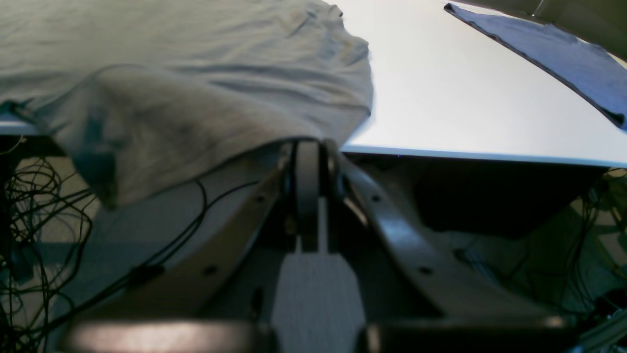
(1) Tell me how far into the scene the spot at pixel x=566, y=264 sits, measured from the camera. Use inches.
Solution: 47.6 in
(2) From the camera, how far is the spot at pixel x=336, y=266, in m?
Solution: 0.957 m
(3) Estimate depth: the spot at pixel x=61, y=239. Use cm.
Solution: 80.6 cm
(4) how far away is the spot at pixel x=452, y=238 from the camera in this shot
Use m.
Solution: 1.155 m
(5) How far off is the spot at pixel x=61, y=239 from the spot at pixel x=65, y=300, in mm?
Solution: 198 mm
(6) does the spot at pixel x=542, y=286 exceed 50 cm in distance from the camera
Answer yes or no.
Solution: yes
